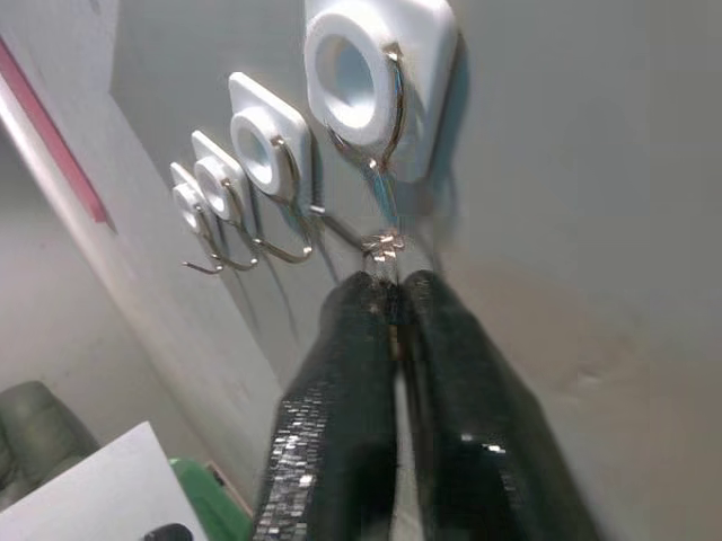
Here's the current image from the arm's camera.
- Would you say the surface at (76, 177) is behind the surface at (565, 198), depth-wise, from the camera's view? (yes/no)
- Yes
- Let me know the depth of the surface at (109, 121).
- About 309 mm
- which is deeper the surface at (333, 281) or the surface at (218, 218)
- The surface at (218, 218)
